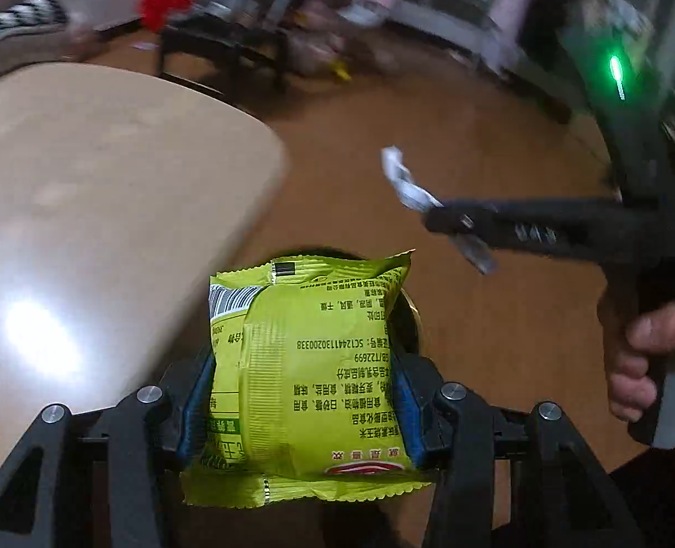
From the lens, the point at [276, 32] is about 38.2 in away.
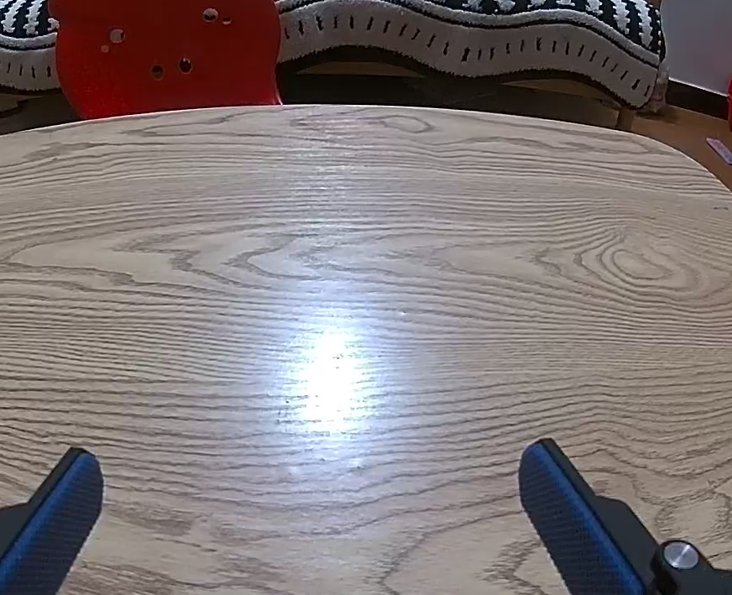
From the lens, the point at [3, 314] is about 10.0 in away.
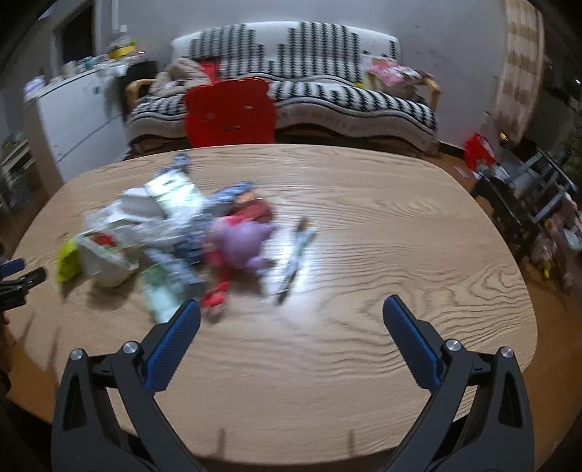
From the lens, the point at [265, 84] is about 25.5 in away.
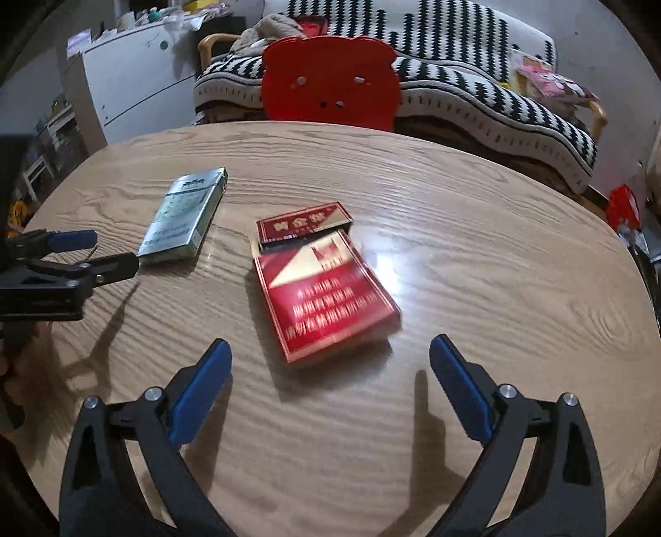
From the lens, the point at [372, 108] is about 20.9 in away.
